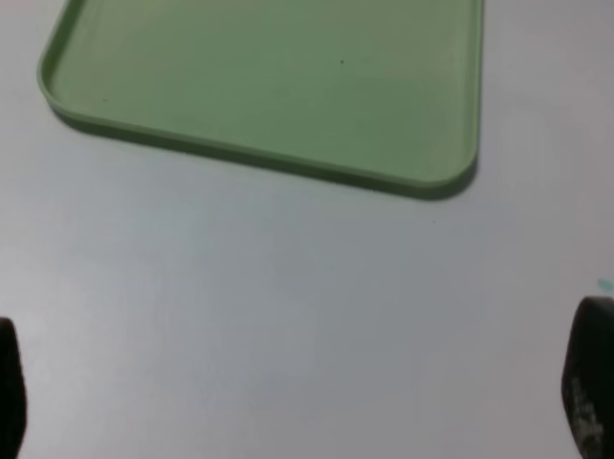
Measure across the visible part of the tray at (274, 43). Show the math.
Physical size ≈ 27.4 cm
Edge pixels: (53, 36), (479, 51)
Size in pixels = √((479 - 53)² + (51 - 36)²) = 426 px
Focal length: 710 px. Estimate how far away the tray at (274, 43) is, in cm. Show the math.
Distance from the camera = focal length · physical size / size in pixels = 710 · 27.4 / 426 = 45.7 cm
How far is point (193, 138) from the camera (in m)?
0.415
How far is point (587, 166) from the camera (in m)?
0.434
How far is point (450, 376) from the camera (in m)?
0.360
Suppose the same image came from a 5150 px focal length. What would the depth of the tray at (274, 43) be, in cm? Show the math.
Distance from the camera = focal length · physical size / size in pixels = 5150 · 27.4 / 426 = 331.2 cm
